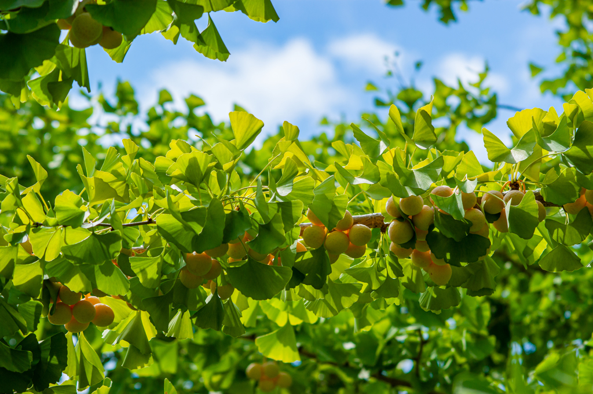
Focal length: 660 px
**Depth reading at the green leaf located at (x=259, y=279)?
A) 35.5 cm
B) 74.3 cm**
B) 74.3 cm

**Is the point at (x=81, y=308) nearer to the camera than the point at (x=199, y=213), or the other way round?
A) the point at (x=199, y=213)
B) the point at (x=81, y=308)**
A) the point at (x=199, y=213)

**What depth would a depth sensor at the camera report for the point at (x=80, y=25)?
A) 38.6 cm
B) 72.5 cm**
B) 72.5 cm

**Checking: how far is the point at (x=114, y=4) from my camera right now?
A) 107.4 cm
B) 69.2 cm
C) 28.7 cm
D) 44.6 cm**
B) 69.2 cm

